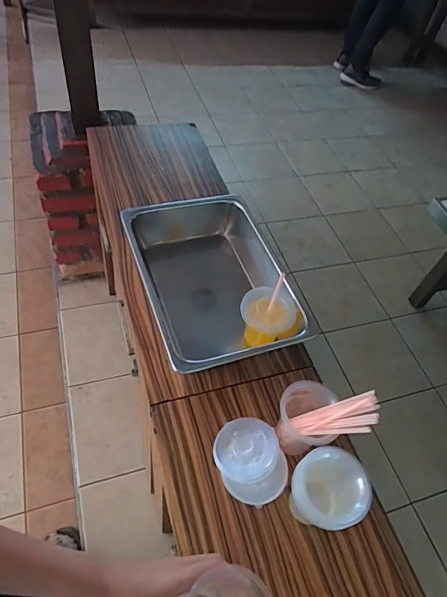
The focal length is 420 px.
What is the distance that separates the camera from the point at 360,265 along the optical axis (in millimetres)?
1690

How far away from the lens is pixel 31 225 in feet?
5.408

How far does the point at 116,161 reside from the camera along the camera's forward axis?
1.007 meters

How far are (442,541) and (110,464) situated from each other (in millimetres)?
926

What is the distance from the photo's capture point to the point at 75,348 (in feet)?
4.332

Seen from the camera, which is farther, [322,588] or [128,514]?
[128,514]

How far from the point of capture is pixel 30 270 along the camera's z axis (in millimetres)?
1563

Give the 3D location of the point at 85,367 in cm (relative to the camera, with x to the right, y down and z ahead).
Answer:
(-42.9, 21.4, 128.7)

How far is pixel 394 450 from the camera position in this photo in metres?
1.270

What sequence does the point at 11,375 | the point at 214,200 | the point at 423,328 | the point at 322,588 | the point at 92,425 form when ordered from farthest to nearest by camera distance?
the point at 423,328 > the point at 11,375 > the point at 92,425 > the point at 214,200 > the point at 322,588

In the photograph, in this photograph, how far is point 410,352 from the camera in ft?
4.944

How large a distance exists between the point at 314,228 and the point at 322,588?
143.7 cm

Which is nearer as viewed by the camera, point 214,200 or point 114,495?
point 214,200

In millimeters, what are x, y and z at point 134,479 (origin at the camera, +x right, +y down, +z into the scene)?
(-240, 489, 1124)

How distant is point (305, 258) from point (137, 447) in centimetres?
99.3

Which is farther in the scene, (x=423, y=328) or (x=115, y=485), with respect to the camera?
(x=423, y=328)

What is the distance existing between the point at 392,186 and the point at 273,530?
197.1cm

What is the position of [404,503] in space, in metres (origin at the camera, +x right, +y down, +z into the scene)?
(0.515, 0.581, 1.178)

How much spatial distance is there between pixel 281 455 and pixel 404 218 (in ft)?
5.074

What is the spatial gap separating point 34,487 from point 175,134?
3.401ft

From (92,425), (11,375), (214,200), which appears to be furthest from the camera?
(11,375)

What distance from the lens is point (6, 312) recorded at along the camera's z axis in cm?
145.7

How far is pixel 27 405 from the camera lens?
1.297 m
